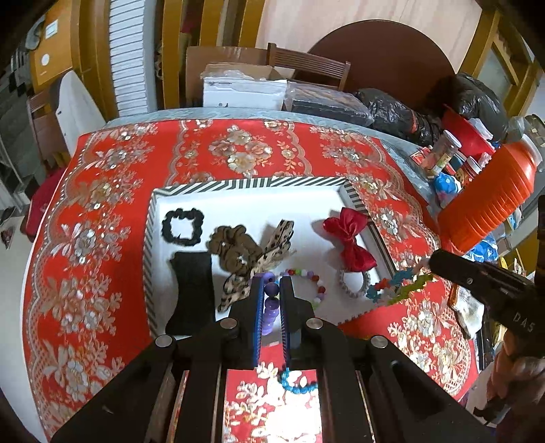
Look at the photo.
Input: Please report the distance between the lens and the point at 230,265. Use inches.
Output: 9.7 inches
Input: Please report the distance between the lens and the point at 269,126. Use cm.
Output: 47.2 centimeters
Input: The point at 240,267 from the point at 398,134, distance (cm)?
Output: 91.4 centimeters
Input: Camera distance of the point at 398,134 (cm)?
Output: 75.1 centimeters
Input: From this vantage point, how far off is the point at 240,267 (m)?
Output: 0.248 meters
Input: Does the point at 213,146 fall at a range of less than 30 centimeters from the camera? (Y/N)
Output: N
